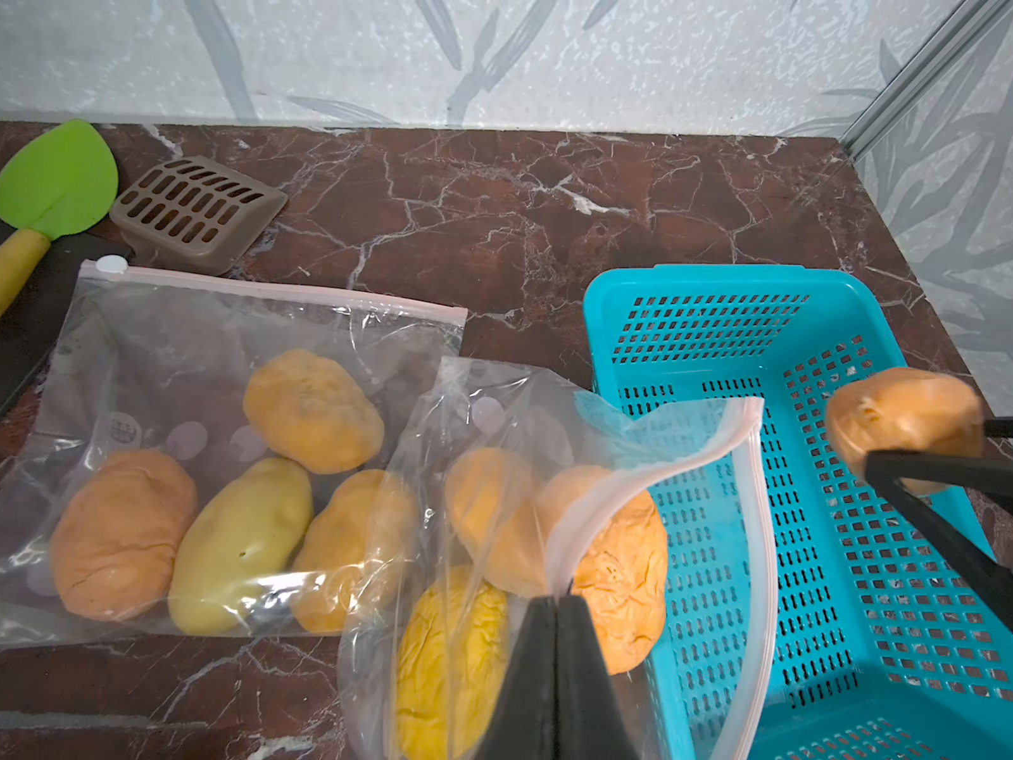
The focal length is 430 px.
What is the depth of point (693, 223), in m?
0.494
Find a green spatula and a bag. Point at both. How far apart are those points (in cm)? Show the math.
Green spatula: pixel (56, 185), depth ≈ 32.8 cm
Bag: pixel (203, 370), depth ≈ 31.0 cm
Offset across the image ≈ 18.7 cm
Depth offset = 32.8 - 31.0 = 1.8 cm
Total distance = √(offset across the image² + depth offset²) = √(18.7² + 1.8²) = 18.8 cm
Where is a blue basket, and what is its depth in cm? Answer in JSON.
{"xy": [904, 674], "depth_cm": 32.5}
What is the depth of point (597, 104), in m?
0.511
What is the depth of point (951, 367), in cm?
51.0
